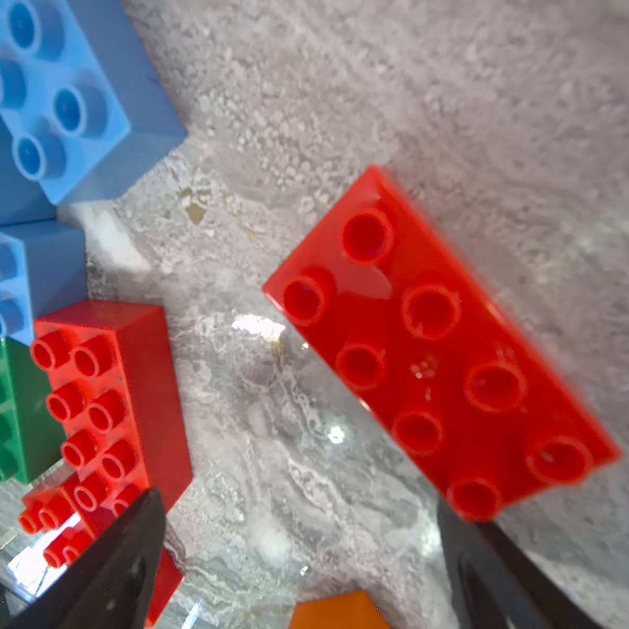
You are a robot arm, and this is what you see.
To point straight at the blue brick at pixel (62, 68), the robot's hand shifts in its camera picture up.
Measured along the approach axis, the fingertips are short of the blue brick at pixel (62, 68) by 0.023 m.
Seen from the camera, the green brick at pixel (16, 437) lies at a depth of 0.127 m.
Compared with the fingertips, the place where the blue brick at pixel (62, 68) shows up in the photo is higher.
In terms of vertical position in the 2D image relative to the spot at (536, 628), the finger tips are further up.
